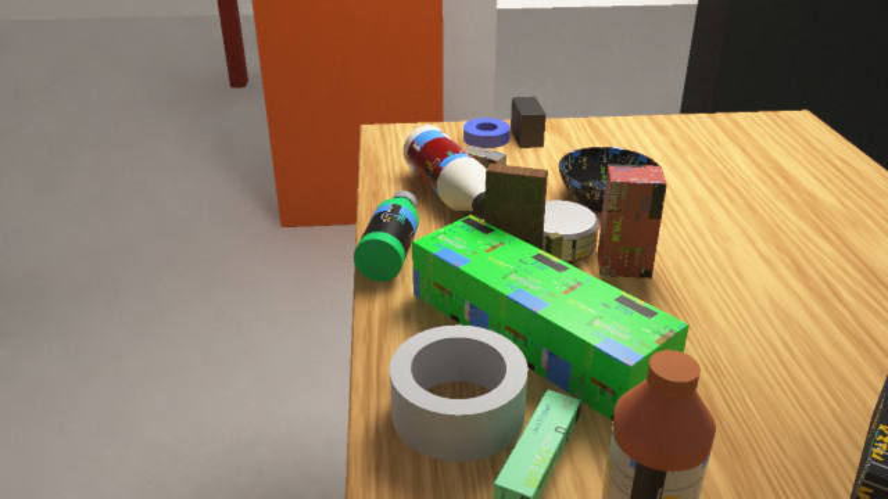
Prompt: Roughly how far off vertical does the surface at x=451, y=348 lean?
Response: 0 deg

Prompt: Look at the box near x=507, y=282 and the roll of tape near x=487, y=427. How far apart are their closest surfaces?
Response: 2.9 cm

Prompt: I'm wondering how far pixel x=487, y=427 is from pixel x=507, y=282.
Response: 15.3 cm

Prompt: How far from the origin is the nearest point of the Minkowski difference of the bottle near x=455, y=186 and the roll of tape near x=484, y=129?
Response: 7.4 cm

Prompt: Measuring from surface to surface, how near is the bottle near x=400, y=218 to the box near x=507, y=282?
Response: 2.3 cm

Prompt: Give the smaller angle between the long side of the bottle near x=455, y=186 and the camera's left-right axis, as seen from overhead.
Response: 66 deg

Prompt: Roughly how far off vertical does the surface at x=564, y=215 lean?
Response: 90 deg

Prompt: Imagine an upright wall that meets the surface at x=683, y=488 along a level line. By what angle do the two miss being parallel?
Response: 0 deg

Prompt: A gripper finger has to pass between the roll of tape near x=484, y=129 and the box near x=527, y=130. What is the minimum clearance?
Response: 0.7 cm

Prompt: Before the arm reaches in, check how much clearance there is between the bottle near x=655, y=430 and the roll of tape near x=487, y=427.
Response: 8.4 cm

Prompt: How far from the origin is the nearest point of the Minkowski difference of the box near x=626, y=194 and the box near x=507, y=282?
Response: 8.6 cm

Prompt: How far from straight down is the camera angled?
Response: 59 deg

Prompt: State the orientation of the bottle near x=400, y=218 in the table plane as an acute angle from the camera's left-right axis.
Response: 80 deg

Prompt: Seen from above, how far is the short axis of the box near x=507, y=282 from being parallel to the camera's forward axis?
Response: 47 deg

